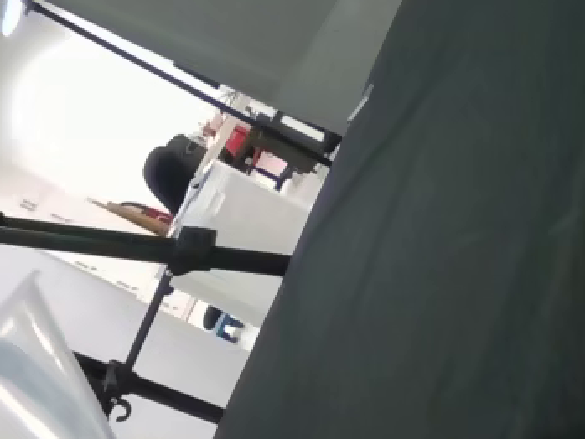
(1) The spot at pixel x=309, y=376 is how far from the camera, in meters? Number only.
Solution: 0.551
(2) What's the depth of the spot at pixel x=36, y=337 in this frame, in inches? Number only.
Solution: 8.1
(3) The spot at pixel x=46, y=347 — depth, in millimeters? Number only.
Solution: 207
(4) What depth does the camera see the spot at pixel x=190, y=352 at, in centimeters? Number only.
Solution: 274.1
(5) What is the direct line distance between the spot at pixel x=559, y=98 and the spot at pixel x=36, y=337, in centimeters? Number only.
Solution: 23.8
